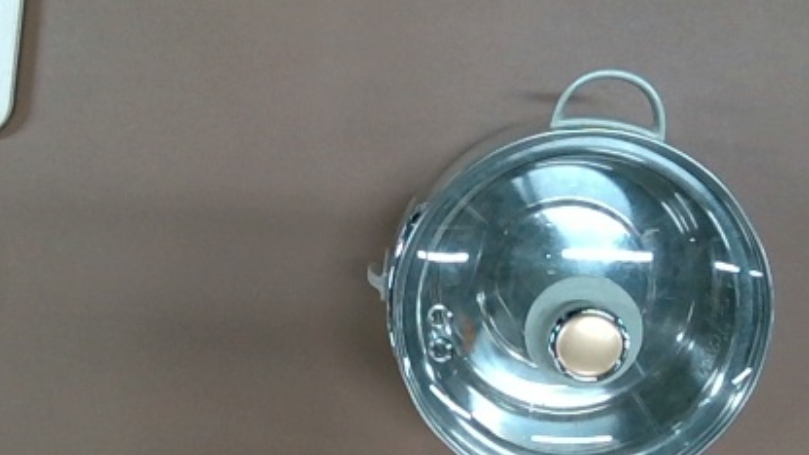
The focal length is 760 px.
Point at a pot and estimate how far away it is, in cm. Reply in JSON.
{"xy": [576, 315], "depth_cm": 42.4}
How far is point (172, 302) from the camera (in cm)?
62.7
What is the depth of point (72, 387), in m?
0.65
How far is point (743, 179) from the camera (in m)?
0.59
